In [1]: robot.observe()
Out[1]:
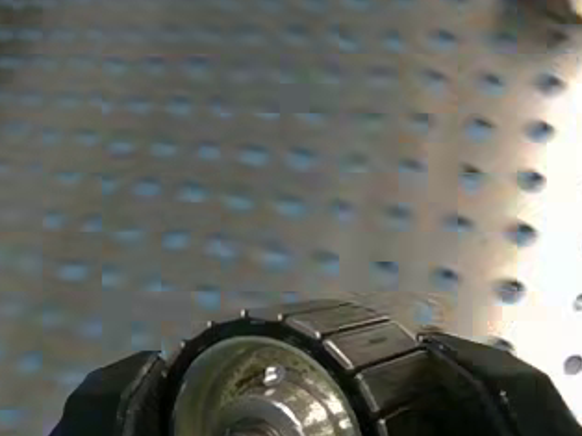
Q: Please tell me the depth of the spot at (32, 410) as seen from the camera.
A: 20 cm
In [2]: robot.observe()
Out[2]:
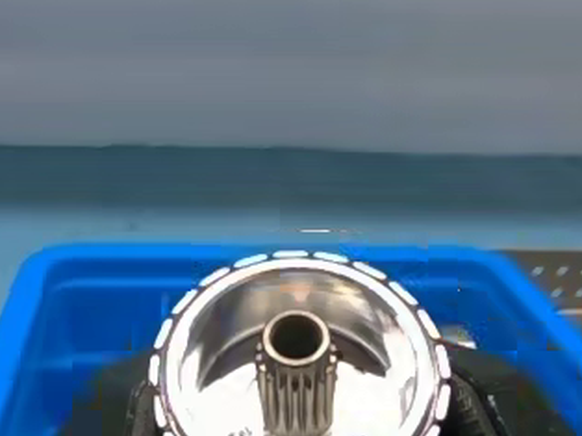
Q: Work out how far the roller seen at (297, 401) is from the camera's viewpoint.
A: 8 cm
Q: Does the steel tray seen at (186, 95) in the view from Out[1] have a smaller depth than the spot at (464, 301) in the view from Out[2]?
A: Yep
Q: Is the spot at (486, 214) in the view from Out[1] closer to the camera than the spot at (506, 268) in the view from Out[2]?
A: Yep
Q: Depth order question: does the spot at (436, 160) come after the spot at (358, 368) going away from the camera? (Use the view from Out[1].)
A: Yep
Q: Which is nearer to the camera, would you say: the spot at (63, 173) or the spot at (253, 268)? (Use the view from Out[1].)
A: The spot at (253, 268)
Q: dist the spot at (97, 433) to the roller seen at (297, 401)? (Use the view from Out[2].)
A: 2 cm
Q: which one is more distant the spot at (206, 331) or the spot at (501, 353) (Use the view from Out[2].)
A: The spot at (501, 353)
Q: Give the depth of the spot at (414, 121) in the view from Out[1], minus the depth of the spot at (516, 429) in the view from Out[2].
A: 14 cm
